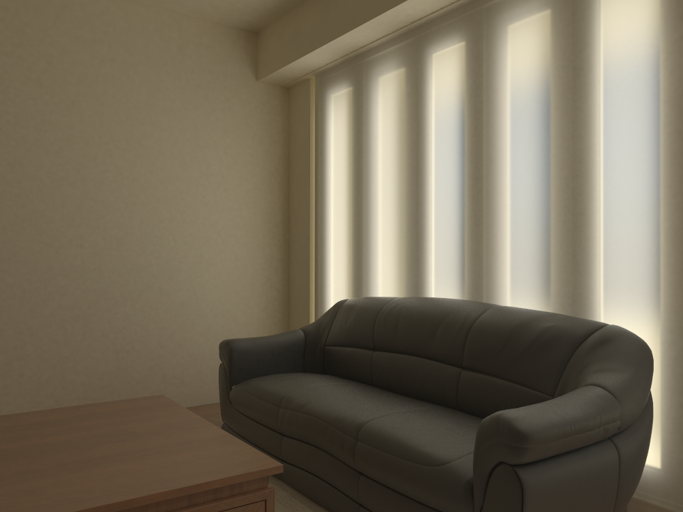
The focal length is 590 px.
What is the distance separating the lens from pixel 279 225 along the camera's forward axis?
4993 millimetres

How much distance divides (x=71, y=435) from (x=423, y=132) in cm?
253

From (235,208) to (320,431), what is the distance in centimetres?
253

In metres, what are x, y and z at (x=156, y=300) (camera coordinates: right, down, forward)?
(-1.38, 0.33, 4.40)

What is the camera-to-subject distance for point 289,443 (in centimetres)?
292

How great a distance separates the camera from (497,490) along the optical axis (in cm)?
186

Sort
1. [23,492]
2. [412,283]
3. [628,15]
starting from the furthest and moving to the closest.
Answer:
[412,283], [628,15], [23,492]

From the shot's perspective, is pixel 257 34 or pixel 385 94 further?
pixel 257 34

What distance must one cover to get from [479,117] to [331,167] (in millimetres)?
1468

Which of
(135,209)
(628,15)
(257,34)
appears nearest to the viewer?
(628,15)

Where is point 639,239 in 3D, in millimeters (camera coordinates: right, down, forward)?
(1276, -73, 2529)

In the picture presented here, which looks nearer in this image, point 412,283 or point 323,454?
point 323,454

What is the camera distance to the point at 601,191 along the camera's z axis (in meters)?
2.67

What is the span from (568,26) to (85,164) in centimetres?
318

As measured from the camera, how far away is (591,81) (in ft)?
8.92

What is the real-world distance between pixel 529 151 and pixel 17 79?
10.7 feet

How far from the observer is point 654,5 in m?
2.48

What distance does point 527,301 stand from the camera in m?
3.00

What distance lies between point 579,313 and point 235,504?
1791mm

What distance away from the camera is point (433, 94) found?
357cm

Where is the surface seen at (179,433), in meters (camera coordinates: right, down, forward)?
(-0.61, 0.67, 2.21)

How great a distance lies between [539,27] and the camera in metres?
2.95

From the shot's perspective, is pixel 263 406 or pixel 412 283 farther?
pixel 412 283
